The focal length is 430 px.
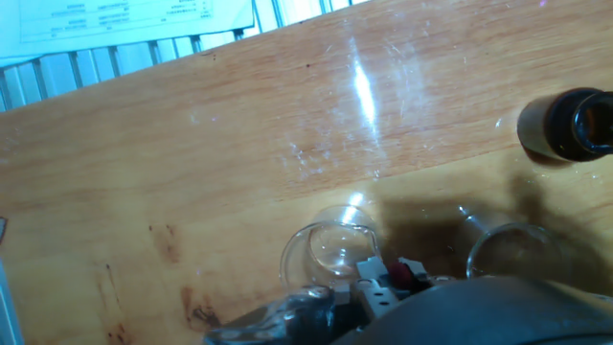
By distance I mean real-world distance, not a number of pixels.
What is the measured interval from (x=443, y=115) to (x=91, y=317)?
1.388 feet

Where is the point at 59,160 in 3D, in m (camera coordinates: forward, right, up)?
(0.464, -0.269, 0.016)

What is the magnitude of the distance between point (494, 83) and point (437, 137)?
0.07 m

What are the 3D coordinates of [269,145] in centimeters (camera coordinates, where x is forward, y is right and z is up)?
(42.9, -4.3, 3.0)

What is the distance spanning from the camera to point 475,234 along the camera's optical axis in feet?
1.30

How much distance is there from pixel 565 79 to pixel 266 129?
0.28 metres

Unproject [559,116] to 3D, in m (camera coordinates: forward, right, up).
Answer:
(0.314, 0.178, 0.042)

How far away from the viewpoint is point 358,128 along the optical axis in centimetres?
41.5

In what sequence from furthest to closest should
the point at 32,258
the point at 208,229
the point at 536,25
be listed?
the point at 32,258 > the point at 208,229 > the point at 536,25

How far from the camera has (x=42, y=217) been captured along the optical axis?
1.548 ft

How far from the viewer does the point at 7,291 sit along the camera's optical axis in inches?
19.02

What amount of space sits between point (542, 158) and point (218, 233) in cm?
31.6

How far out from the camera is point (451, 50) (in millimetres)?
397

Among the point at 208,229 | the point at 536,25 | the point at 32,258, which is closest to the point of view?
the point at 536,25

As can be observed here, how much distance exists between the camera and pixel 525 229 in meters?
0.40

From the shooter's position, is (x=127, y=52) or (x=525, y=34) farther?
(x=127, y=52)

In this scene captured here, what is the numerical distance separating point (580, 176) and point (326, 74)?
0.816 ft

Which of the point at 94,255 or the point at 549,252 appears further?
the point at 94,255

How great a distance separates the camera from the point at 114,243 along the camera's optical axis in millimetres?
462

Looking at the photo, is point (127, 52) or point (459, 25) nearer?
point (459, 25)

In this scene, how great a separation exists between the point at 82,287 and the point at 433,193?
0.38m

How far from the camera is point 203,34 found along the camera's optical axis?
434 millimetres

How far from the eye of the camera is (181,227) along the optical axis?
17.69 inches
